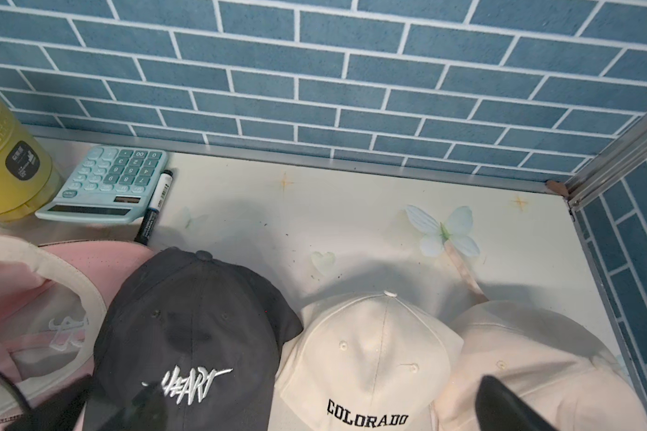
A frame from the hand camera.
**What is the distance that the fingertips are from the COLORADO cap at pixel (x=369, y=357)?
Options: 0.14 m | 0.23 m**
0.23 m

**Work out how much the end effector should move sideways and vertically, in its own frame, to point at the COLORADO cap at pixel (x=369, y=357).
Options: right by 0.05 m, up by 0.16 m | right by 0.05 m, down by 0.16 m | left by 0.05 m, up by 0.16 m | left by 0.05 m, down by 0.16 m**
right by 0.05 m, down by 0.16 m

